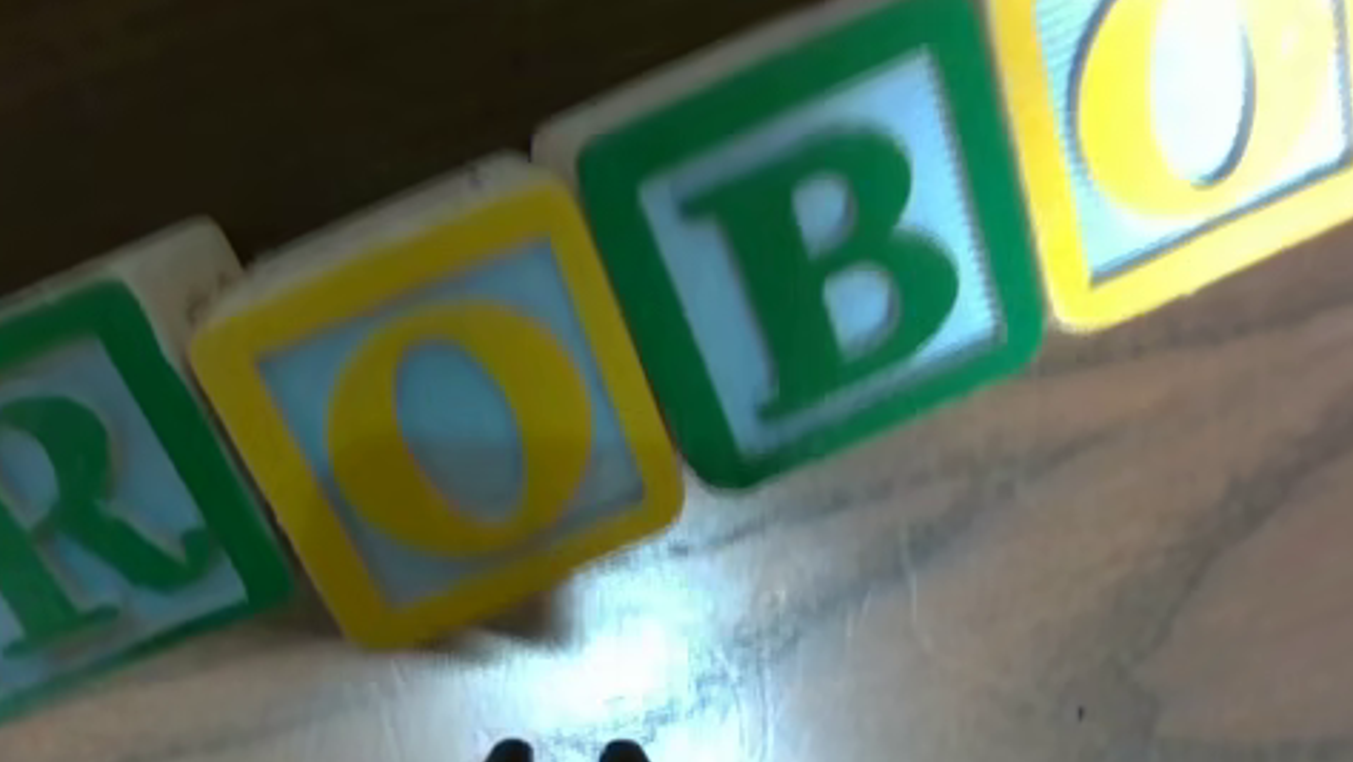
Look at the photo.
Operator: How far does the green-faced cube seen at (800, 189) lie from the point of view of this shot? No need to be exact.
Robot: approx. 7 cm
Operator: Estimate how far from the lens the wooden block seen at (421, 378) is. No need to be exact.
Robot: approx. 7 cm
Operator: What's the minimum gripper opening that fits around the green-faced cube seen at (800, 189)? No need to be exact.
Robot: approx. 3 cm
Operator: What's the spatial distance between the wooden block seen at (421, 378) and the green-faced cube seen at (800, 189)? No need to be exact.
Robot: approx. 3 cm
